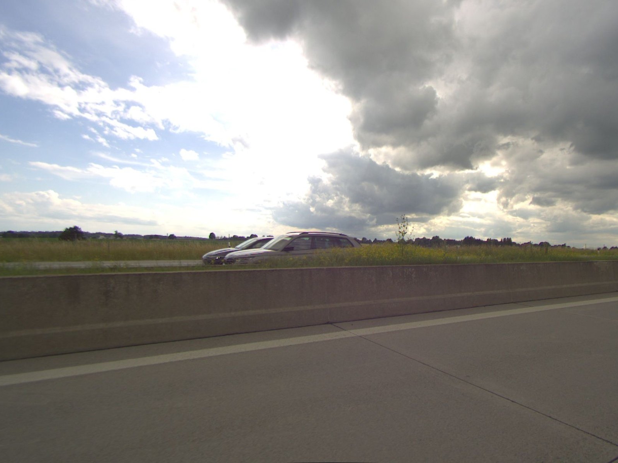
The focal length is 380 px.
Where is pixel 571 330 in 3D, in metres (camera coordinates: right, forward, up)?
(4.25, 5.89, -1.54)

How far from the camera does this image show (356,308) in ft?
22.1

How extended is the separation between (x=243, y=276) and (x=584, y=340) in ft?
17.0

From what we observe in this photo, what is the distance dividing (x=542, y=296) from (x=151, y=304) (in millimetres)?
8965

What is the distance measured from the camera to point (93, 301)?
5.02 metres

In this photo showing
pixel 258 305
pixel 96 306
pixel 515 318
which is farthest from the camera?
pixel 515 318

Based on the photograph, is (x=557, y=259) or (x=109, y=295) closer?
(x=109, y=295)

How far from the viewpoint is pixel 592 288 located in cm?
1041

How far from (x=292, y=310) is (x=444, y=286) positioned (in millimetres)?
3555

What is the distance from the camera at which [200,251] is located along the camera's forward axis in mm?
27404

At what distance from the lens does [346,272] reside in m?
6.77

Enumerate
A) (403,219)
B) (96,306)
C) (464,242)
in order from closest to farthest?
1. (96,306)
2. (403,219)
3. (464,242)

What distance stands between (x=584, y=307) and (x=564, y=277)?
2341 millimetres

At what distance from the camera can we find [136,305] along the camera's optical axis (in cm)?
522

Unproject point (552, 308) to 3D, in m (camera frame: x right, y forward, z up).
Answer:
(5.15, 7.70, -1.57)

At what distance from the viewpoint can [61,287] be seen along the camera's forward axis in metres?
4.87

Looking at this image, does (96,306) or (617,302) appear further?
(617,302)

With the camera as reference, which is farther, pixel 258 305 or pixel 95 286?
pixel 258 305

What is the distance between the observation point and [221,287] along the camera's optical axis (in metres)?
5.76

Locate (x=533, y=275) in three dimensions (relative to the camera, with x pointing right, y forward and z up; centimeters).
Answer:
(574, 935, -108)

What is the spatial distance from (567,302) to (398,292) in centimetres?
451

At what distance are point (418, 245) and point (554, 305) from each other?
126 inches

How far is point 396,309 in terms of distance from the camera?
7.10 meters
